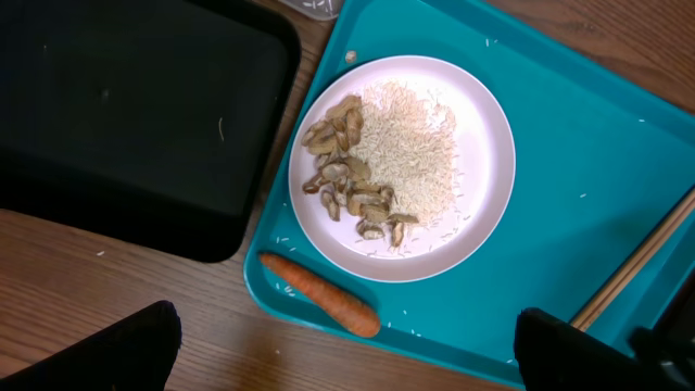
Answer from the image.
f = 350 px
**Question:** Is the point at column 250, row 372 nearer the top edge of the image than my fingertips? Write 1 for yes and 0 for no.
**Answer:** 0

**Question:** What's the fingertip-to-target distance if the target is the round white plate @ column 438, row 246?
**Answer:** 24.2 centimetres

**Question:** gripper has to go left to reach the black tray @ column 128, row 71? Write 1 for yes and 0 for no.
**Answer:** 1

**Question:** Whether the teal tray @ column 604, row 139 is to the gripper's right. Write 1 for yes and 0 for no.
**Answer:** 1

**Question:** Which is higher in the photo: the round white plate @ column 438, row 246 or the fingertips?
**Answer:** the round white plate @ column 438, row 246

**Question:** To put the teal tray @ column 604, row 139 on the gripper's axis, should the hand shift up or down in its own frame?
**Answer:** down

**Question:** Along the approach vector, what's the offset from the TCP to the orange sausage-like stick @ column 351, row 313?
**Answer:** 16.1 centimetres

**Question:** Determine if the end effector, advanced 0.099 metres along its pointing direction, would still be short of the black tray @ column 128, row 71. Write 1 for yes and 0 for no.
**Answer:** 1

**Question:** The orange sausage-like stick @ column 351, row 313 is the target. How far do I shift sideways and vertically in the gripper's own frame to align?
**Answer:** right by 0.3 centimetres, down by 15.5 centimetres

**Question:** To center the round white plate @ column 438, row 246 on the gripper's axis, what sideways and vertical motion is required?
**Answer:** right by 8.2 centimetres, down by 11.0 centimetres

